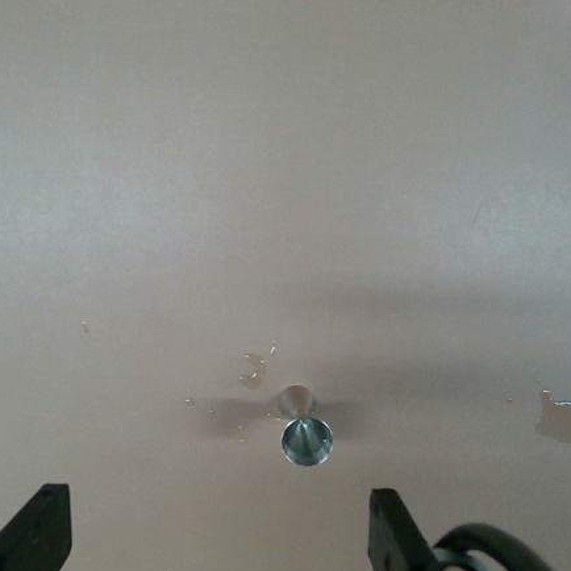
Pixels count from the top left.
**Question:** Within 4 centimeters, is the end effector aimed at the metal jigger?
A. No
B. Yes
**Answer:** A.

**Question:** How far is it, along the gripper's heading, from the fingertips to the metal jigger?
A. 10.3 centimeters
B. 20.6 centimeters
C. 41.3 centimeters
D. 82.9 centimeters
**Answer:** C.

